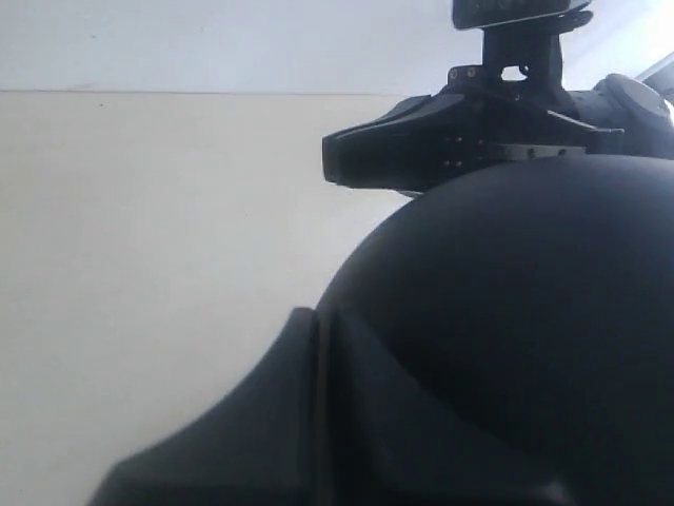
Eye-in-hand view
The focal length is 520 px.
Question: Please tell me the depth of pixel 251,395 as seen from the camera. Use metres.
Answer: 0.078 metres

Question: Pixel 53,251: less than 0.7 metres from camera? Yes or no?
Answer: yes

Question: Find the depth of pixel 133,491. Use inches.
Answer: 2.0 inches

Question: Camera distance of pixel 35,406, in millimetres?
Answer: 335 millimetres

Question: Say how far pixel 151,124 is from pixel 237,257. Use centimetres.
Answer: 16.4 centimetres

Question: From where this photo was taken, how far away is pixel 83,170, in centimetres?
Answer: 45.1 centimetres

